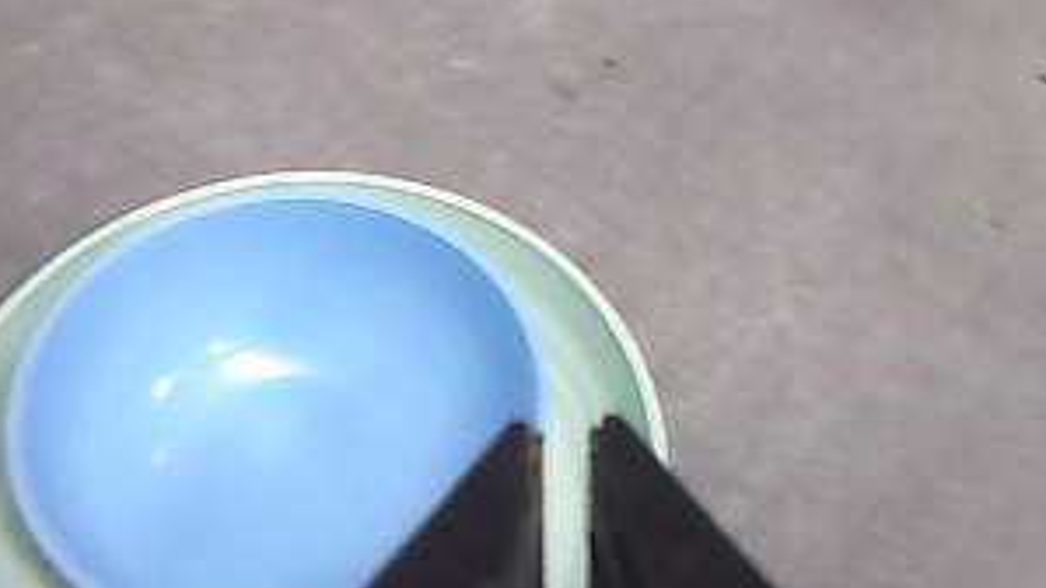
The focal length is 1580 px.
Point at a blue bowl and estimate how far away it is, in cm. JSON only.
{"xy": [267, 383], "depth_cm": 46.1}
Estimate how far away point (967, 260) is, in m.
0.536
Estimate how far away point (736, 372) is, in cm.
49.4
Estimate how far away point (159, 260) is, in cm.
45.9
